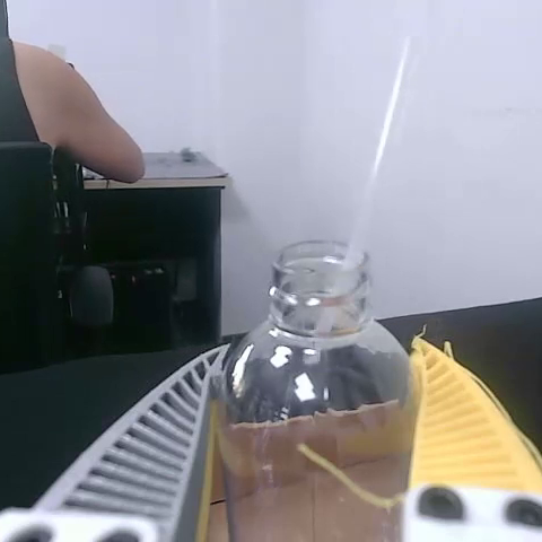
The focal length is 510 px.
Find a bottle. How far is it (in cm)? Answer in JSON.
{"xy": [320, 378], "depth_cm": 10.5}
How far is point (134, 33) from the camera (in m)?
1.834
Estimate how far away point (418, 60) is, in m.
1.143
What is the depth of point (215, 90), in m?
1.842
